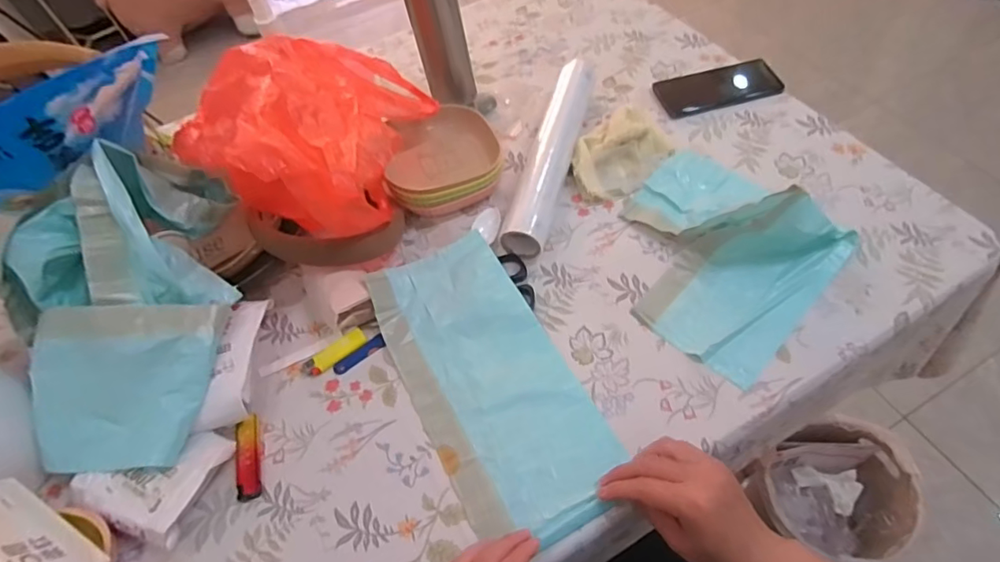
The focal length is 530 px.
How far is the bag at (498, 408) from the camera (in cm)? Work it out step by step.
Opposite edges: (434, 252), (571, 533)
Real span ≈ 30.2 cm
Span in the image = √((571 − 434)² + (533 − 252)²) = 313 px
Distance from the camera = focal length × real span / span in the image = 530 × 30.2 / 313 = 51.1 cm
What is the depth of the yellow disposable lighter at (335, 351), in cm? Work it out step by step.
Opposite edges: (310, 370), (364, 332)
Real span ≈ 6.8 cm
Span in the image = √((364 − 310)² + (370 − 332)²) = 66 px
Distance from the camera = focal length × real span / span in the image = 530 × 6.8 / 66 = 54.6 cm
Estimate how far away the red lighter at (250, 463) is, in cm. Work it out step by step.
Opposite edges: (249, 414), (248, 500)
Real span ≈ 8.0 cm
Span in the image = √((249 − 248)² + (500 − 414)²) = 86 px
Distance from the camera = focal length × real span / span in the image = 530 × 8.0 / 86 = 49.3 cm
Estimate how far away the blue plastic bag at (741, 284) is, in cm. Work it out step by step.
Opposite edges: (628, 198), (797, 327)
Real span ≈ 22.1 cm
Span in the image = √((797 − 628)² + (327 − 198)²) = 213 px
Distance from the camera = focal length × real span / span in the image = 530 × 22.1 / 213 = 55.0 cm
